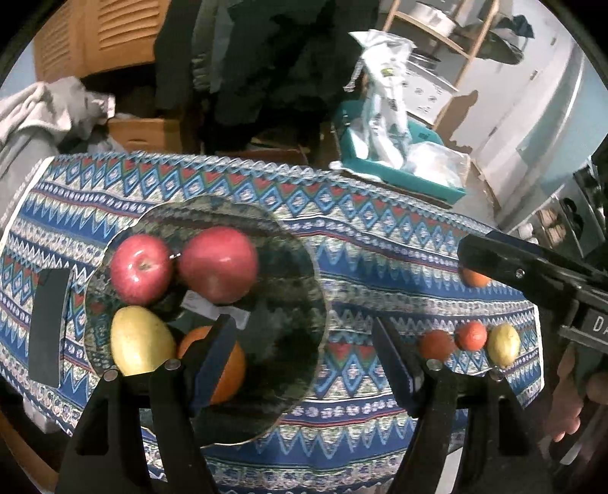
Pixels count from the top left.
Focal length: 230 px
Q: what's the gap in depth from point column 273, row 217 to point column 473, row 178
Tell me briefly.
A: Looks like 114.7 cm.
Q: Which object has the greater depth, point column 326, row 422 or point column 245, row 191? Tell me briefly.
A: Point column 245, row 191 is further away.
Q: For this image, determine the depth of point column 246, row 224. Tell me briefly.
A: 25.0 cm from the camera.
